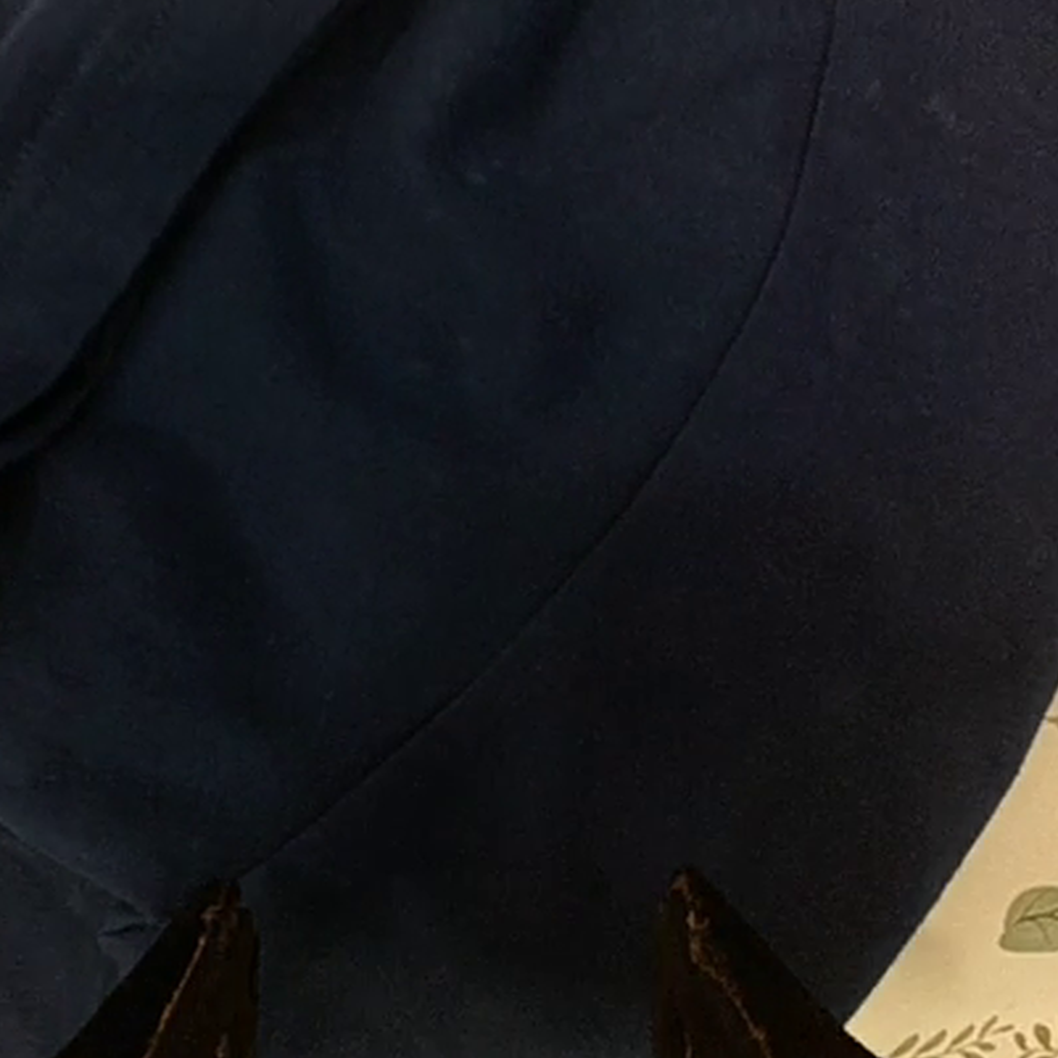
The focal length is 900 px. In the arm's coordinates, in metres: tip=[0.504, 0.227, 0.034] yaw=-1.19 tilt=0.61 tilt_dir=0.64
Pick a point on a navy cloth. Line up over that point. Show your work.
Navy cloth: pixel (463, 302)
Where the gripper would land: (477, 865)
Error right in the picture ≈ 0.000 m
Error up in the picture ≈ 0.076 m
Picture right, in the arm's axes = (cos(yaw), sin(yaw)) = (cos(-1.19), sin(-1.19)) = (0.372, -0.928)
Picture up, in the arm's axes = (-sin(yaw), cos(yaw)) = (0.928, 0.372)
Move = error right · picture right + error up · picture up = 0.000 · (0.372, -0.928) + 0.076 · (0.928, 0.372) = (0.071, 0.028) m
New position = tip + move = (0.504, 0.227) + (0.071, 0.028) = (0.575, 0.255) m
Distance to move = √(0.071² + 0.028²) = 0.076 m
Already lined up (within 0.02 m)? 0.076 ≥ 0.02, so no
